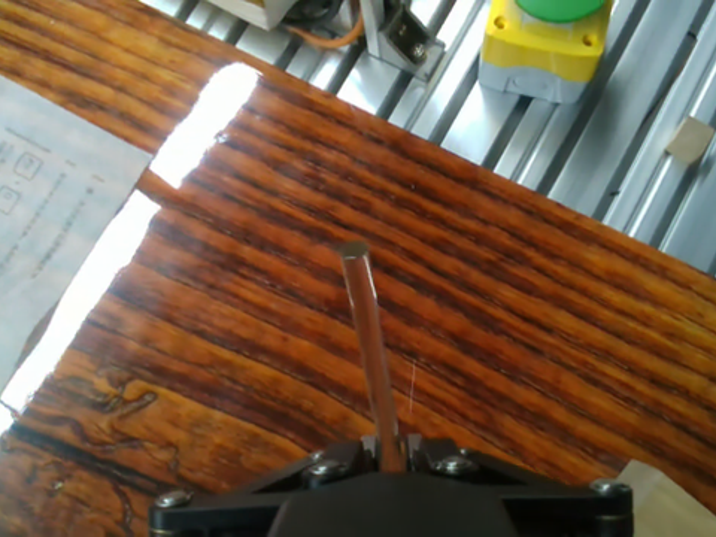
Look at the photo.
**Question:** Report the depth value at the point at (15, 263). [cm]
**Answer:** About 45.0 centimetres.

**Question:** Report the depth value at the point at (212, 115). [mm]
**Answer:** About 458 millimetres.

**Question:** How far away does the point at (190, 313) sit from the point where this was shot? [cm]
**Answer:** About 43.4 centimetres.

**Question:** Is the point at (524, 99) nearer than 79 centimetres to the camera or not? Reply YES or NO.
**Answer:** YES.

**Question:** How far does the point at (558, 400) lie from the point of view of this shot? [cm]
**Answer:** About 40.4 centimetres.

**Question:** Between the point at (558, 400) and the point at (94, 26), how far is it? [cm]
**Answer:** About 39.8 centimetres.

